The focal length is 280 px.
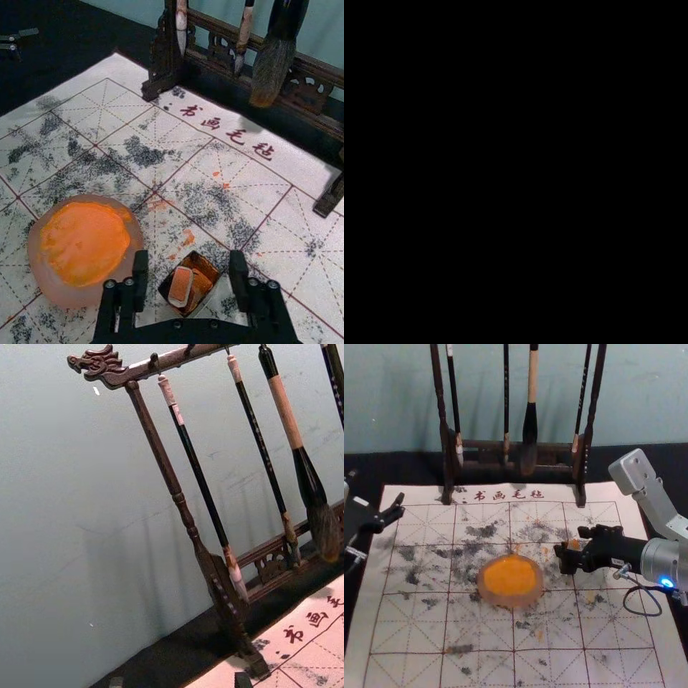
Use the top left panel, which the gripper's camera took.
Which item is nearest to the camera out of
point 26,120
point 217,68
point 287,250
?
point 287,250

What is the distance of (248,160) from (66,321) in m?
0.225

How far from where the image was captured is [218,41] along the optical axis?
0.300 metres

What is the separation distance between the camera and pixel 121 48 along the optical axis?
46.9 centimetres

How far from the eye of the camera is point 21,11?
1.886 ft

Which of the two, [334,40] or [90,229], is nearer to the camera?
[90,229]

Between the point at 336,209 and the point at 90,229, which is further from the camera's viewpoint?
the point at 336,209

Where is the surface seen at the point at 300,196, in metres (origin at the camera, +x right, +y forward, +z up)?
(0.126, 0.275, -0.024)

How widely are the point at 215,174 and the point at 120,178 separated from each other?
0.326 feet

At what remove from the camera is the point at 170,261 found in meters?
0.241

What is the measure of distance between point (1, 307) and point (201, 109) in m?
0.290

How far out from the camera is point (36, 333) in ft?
0.696

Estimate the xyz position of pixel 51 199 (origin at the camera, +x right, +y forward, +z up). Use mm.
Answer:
(-122, 286, -28)

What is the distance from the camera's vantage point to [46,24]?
1.766 ft

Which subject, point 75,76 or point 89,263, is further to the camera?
point 75,76

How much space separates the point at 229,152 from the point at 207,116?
0.218ft

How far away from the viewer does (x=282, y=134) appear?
32.6 centimetres

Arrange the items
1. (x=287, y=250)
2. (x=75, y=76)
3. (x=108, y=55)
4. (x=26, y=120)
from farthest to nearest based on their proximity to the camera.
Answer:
(x=108, y=55)
(x=75, y=76)
(x=26, y=120)
(x=287, y=250)

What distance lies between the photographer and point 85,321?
216 millimetres

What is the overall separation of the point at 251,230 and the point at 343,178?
0.089 meters

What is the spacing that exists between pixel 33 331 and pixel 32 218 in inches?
4.04

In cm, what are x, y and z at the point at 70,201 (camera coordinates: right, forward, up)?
(-9.6, 26.7, -2.8)

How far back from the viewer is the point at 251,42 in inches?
10.52
